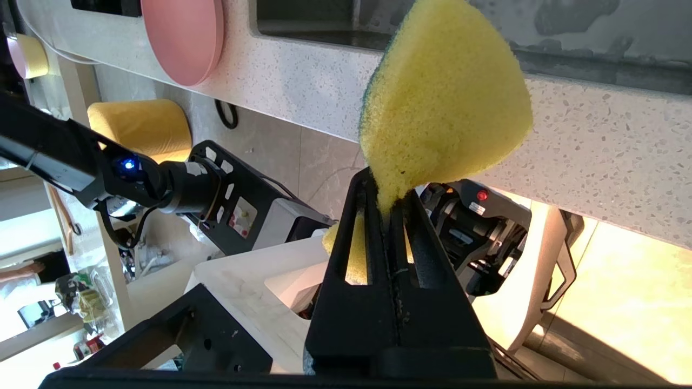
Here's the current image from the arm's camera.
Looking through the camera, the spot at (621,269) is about 102 centimeters away.
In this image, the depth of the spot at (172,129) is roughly 214 centimeters.
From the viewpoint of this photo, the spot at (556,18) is 41 centimeters away.
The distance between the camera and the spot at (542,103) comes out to 27 centimeters.
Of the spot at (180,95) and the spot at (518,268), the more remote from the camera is the spot at (180,95).
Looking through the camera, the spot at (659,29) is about 36 centimeters away.
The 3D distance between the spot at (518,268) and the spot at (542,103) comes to 79 centimeters.
